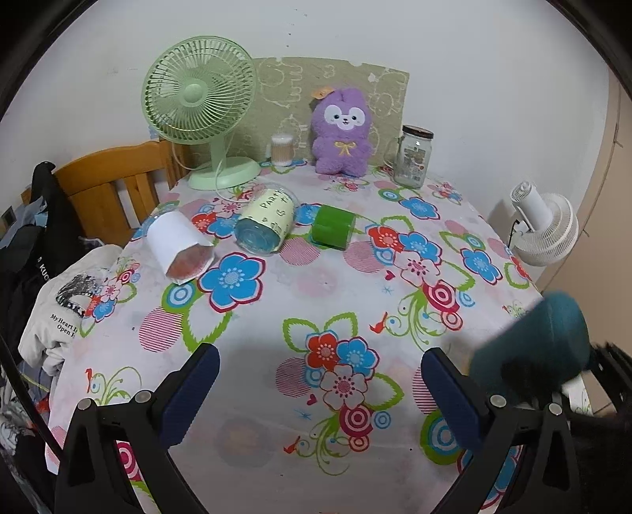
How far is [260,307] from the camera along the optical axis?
252 mm

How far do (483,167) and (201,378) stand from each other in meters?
0.871

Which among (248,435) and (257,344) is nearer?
(248,435)

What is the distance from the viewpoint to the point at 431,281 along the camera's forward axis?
29.3cm

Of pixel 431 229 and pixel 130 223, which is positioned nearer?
pixel 431 229

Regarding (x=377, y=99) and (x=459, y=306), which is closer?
(x=459, y=306)

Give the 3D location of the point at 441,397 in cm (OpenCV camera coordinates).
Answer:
(5.2, 5.1, 8.4)

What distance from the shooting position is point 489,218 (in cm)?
73.3

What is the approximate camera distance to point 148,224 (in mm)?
358

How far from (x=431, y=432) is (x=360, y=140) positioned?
53.8 centimetres

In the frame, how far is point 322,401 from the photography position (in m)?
0.185

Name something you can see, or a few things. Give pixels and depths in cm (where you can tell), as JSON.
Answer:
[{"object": "cream printed cup", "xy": [265, 225], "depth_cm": 26.7}, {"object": "cotton-swab tub", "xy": [281, 148], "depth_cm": 52.1}, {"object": "green cup", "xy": [334, 227], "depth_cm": 30.0}, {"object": "white paper cup", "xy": [180, 247], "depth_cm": 23.2}, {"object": "wooden chair", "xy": [99, 201]}, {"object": "glass jar", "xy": [413, 160]}]

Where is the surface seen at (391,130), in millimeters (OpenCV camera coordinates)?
(193, -384, 538)

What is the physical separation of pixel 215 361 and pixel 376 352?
161mm

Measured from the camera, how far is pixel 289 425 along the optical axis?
6.62 inches

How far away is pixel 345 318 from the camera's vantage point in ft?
0.813

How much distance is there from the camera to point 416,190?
0.506 metres

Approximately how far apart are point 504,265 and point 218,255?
0.460 meters
